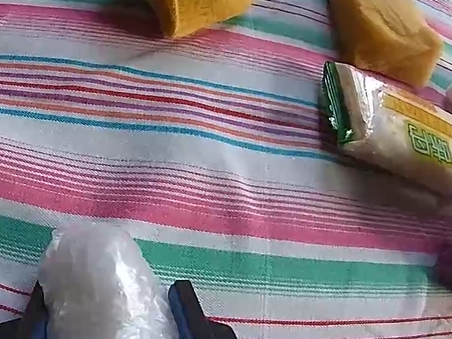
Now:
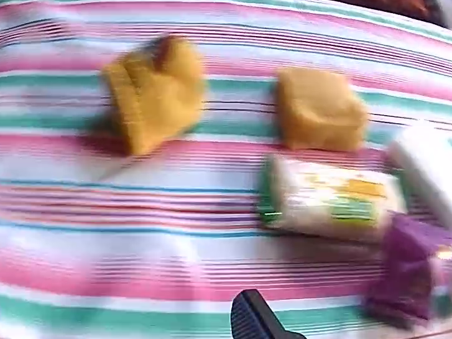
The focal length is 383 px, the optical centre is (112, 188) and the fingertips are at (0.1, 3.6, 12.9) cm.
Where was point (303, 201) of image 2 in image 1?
[381, 124]
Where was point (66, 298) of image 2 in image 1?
[64, 214]
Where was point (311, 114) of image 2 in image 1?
[384, 28]
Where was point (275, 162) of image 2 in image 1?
[344, 72]
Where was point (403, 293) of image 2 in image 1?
out of view
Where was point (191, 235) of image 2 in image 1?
[240, 145]
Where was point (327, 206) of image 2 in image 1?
[407, 135]
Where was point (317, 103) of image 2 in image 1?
[387, 19]
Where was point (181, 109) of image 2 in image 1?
out of view
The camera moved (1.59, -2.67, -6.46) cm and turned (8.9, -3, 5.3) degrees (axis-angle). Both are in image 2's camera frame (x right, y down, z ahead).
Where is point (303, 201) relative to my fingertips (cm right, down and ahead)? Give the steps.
In image 1: (381, 124)
Lens distortion: too large to triangulate
Estimated depth ≈ 20.3 cm
Right of the camera ≈ 11.2 cm
Down from the camera ≈ 0.8 cm
Offset = (right, down, depth) − fingertips = (11.2, 0.8, 20.3) − (0.1, 3.6, 12.9) = (11.1, -2.8, 7.4) cm
Between the fingers? no
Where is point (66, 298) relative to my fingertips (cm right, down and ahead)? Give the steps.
In image 1: (64, 214)
Lens distortion: small
With the camera's turn undone = (64, 214) rotated by (-8.9, 3, -5.3) degrees = (89, 278)
Parallax in x = 89 − 66 = 23 px
Pixels from centre = 89 − 112 = -23 px
Depth = (focal length × move right − pixels from centre × move ahead) ÷ parallax = (383 × 1.59 − (-23) × (-6.46)) ÷ 23 = (608.97 − 148.58) ÷ 23 = 460.39 ÷ 23 = 20.0 cm
Right of the camera ≈ -2.5 cm
Down from the camera ≈ 5.9 cm
Offset = (right, down, depth) − fingertips = (-2.5, 5.9, 20.0) − (0.1, 3.6, 12.9) = (-2.6, 2.3, 7.1) cm
Between the fingers? no
